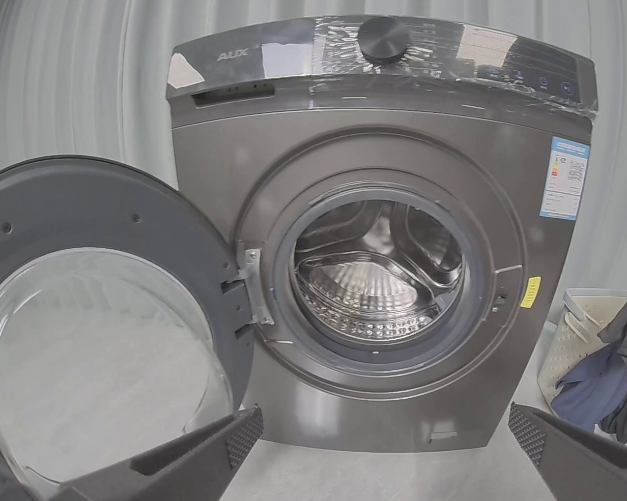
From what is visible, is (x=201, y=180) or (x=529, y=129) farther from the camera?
(x=201, y=180)

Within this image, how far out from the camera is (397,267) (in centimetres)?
66.1

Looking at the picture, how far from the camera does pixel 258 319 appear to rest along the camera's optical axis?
1.451 ft

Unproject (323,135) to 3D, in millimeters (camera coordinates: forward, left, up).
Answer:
(317, -8, 141)

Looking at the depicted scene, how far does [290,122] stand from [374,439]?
0.630 metres

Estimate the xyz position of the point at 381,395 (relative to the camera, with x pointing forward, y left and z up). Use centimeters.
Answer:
(44.2, -11.9, -27.4)

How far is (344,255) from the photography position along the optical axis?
27.00 inches

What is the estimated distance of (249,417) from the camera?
0.308 feet

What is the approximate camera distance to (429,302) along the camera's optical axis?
0.670m

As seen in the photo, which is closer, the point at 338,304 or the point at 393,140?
the point at 393,140

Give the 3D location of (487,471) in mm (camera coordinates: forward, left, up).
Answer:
(405, -385, -532)

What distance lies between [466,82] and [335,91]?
151 millimetres

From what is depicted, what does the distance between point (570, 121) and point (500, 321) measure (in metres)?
0.318

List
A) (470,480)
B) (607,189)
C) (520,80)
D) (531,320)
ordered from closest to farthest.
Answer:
(520,80), (531,320), (470,480), (607,189)

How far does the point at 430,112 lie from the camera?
273 millimetres

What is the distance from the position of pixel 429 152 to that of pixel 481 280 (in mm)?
195

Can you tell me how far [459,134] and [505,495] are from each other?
2.431 ft

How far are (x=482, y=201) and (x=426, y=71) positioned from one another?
177mm

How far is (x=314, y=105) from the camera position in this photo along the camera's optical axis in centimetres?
30.3

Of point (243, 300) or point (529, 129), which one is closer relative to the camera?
point (529, 129)

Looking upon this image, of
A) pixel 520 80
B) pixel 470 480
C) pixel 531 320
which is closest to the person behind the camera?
pixel 520 80

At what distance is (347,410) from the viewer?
47.6cm

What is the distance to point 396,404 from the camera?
443mm
